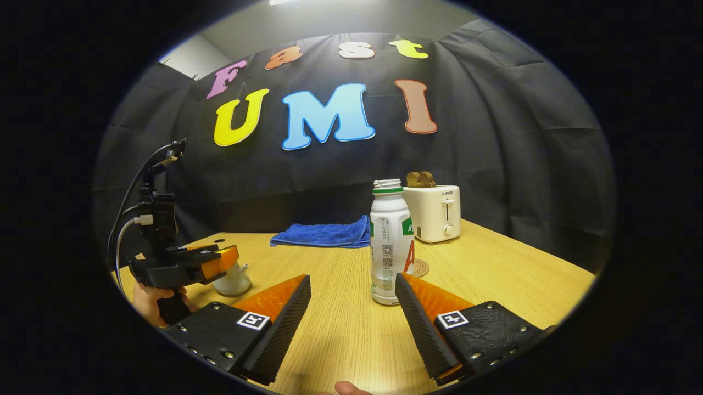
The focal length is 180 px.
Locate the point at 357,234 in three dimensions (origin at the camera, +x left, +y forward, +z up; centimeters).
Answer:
(-1.4, 53.2, -11.5)

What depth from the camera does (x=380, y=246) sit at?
8.03 inches

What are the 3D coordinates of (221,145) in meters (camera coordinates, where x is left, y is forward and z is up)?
(0.596, 0.591, 0.290)

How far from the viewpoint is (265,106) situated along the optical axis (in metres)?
0.58

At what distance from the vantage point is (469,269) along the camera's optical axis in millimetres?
262

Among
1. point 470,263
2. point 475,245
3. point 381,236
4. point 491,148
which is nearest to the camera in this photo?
point 381,236

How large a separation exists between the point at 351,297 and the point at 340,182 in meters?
0.47

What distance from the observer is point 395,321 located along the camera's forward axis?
0.566 feet

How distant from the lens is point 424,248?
413mm

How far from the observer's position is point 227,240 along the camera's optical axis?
573 millimetres

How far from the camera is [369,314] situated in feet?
0.65

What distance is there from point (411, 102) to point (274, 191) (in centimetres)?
71.0

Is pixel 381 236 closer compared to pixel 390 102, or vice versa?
pixel 381 236

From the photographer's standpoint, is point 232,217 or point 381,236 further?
point 232,217

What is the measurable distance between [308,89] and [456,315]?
2.751 feet

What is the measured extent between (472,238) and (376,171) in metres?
0.42

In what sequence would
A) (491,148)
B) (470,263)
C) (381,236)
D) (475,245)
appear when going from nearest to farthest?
(381,236) → (470,263) → (475,245) → (491,148)

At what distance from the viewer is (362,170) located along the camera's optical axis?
2.081 feet

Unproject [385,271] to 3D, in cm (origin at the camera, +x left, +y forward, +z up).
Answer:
(-4.3, 20.7, -10.3)

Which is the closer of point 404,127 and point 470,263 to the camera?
point 470,263

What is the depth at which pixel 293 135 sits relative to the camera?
0.60m

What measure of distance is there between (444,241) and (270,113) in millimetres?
831

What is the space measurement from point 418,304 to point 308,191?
606mm
